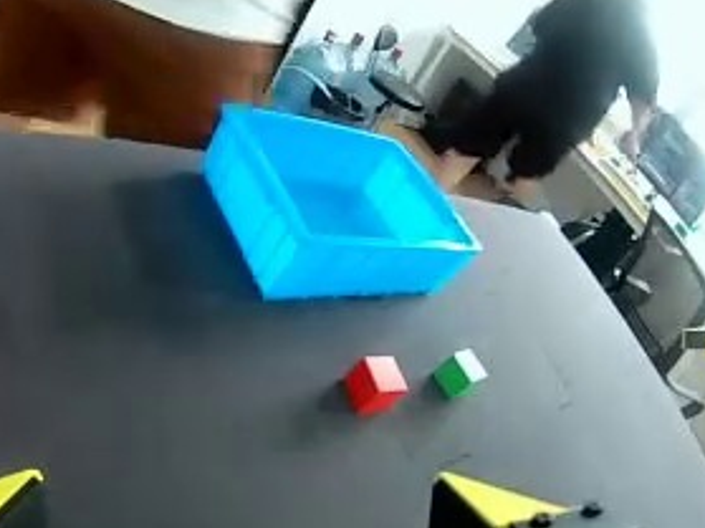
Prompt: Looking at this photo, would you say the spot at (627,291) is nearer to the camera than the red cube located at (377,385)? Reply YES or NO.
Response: NO

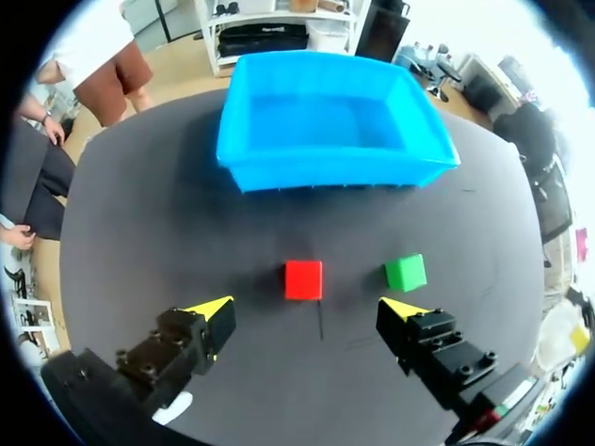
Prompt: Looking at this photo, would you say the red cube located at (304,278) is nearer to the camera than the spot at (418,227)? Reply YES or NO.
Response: YES

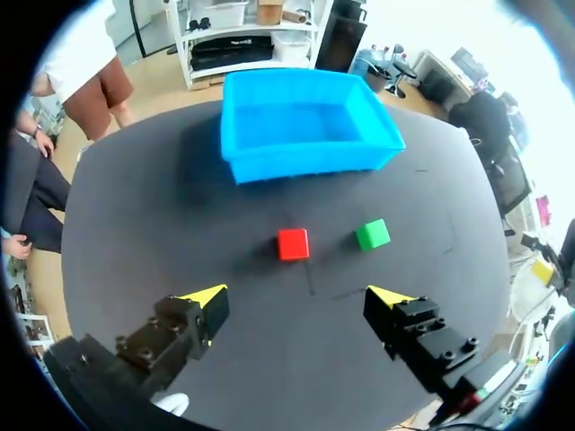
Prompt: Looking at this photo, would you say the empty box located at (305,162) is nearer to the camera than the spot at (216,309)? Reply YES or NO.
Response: NO

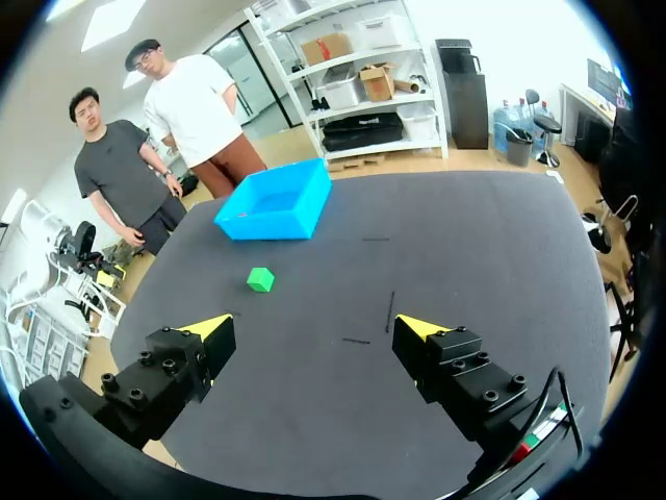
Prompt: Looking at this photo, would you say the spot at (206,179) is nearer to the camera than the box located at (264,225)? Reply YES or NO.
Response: NO

